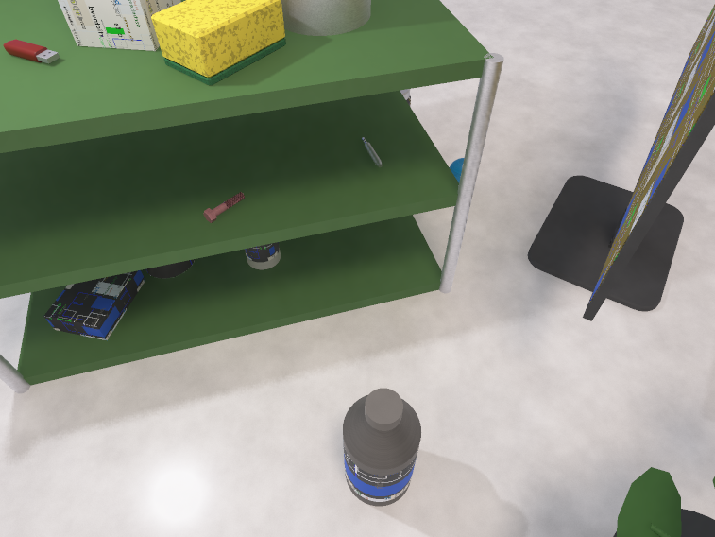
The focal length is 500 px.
Next, the distance between the USB stick located at [30, 51] and the bottle located at [380, 446]. A rough figure will do. Tell me briefly.
About 43 cm, straight-line.

Next, the distance between the box located at [94, 304] and the bolt located at [222, 207]. A rough figure will do. Tell me briefly.
About 21 cm, straight-line.

Next, the distance between the surface at [230, 260] and the surface at [688, 457]. A rough figure will do. Tell me briefly.
About 57 cm, straight-line.

Next, the distance between the surface at [132, 326] and the surface at [169, 158]. A rough figure will do. Tell me briefly.
About 20 cm, straight-line.

